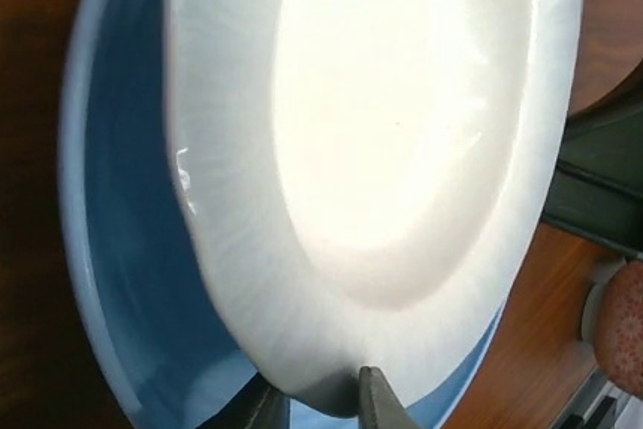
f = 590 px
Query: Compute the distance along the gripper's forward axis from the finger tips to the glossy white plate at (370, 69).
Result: about 6.6cm
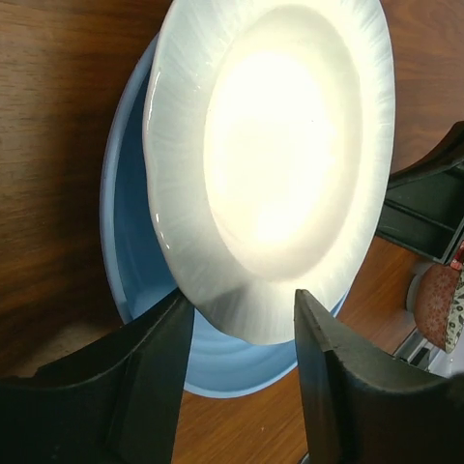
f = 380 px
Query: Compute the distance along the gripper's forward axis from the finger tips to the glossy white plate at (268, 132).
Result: about 7.5cm
